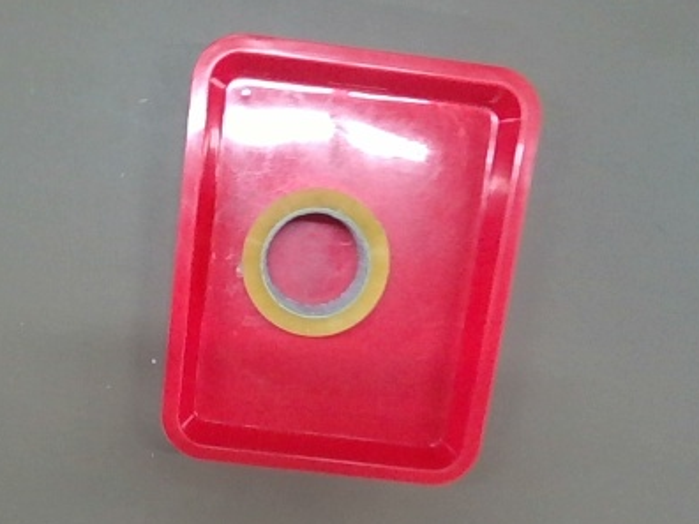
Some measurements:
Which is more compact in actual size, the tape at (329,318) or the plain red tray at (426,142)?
The tape.

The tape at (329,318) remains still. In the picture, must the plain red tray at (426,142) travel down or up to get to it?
Down.

